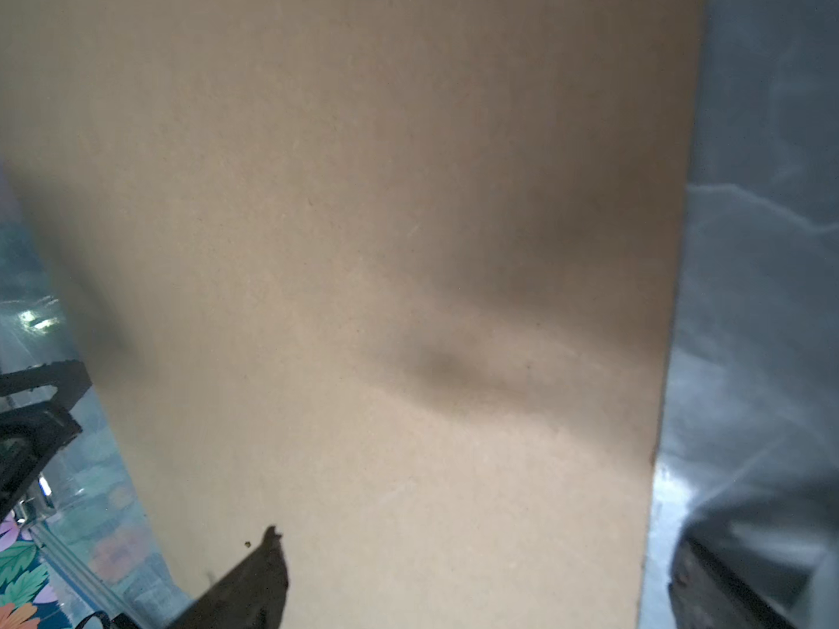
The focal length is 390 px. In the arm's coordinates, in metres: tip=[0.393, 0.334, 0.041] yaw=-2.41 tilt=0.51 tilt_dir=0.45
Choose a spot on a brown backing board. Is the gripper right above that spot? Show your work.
Brown backing board: at (352, 204)
Spot straight below the gripper: (509, 495)
Error right in the image ~ -0.044 m
Error up in the image ~ 0.075 m
Image right, in the arm's axes = (cos(yaw), sin(yaw)) = (cos(-2.41), sin(-2.41)) = (-0.744, -0.668)
Image up, in the arm's axes = (-sin(yaw), cos(yaw)) = (0.668, -0.744)
Move = error right * image right + error up * image up = -0.044 * (-0.744, -0.668) + 0.075 * (0.668, -0.744) = (0.083, -0.026) m
Goal = tip + move = (0.393, 0.334) + (0.083, -0.026) = (0.476, 0.308) m
Distance to move = sqrt(0.083**2 + (-0.026)**2) = 0.087 m
Lined up (within 0.02 m)? 0.087 >= 0.02, so no
